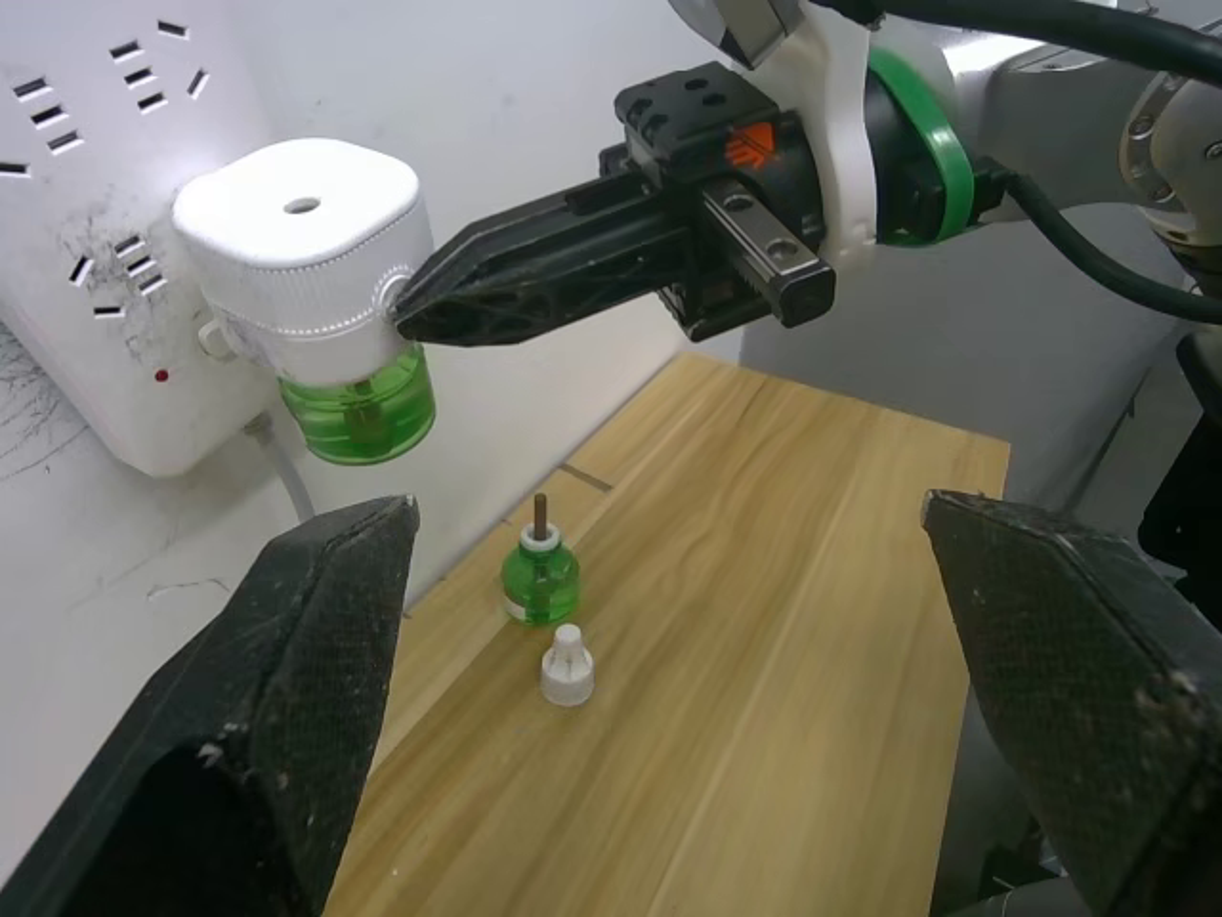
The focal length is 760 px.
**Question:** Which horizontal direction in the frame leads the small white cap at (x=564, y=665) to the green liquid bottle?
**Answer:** left

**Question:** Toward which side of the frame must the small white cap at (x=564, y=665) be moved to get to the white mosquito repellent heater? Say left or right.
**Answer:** left

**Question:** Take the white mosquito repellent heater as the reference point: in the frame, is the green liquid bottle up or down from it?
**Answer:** down

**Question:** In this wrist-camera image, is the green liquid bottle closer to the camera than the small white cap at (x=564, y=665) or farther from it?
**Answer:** closer

